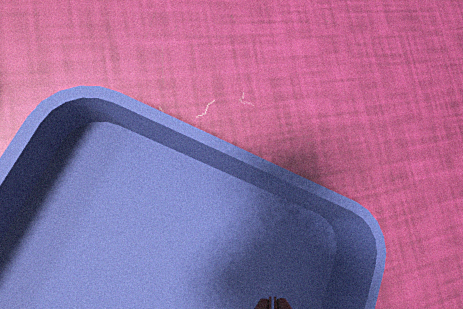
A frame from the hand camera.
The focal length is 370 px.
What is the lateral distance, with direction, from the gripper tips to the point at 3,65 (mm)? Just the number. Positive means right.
-167
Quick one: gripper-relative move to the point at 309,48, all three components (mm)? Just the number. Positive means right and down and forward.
[+32, -88, +215]
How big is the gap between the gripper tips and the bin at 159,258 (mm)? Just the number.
144
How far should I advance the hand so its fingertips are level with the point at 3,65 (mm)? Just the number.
136
